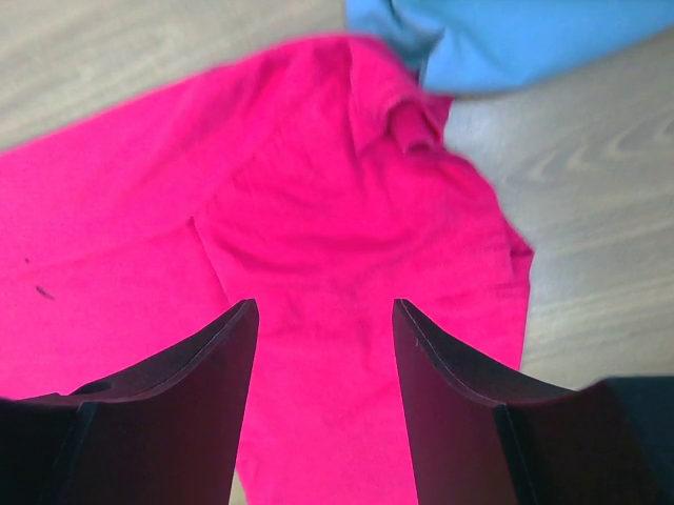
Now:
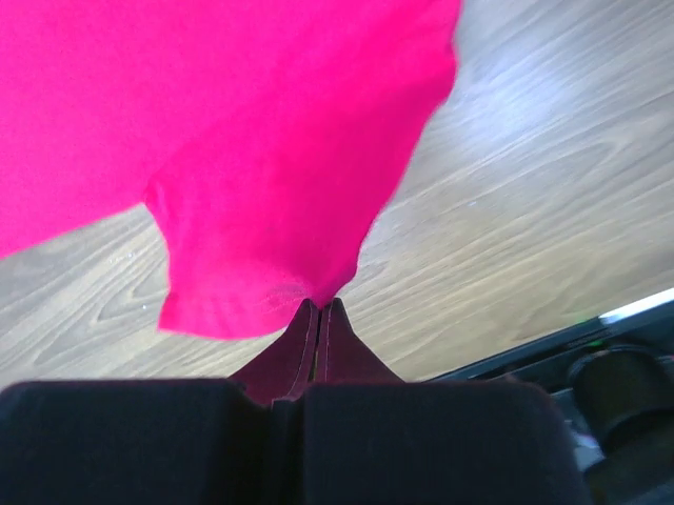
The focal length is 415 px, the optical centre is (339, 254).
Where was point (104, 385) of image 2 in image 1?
on the gripper
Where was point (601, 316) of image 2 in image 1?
out of view
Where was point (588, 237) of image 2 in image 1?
out of view
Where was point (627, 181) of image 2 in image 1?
out of view
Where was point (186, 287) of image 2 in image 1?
out of view
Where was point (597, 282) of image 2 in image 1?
out of view
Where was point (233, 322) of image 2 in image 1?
out of view
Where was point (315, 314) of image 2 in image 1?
on the gripper
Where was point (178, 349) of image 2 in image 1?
out of view
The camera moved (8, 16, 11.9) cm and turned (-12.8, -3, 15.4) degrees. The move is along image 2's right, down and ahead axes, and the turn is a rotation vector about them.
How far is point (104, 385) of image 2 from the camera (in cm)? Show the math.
Match in image 1: it moves with the camera, so can't triangulate
Depth: about 3.5 cm
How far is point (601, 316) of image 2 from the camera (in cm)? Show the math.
Match in image 1: out of view, so can't triangulate
Depth: about 29.1 cm
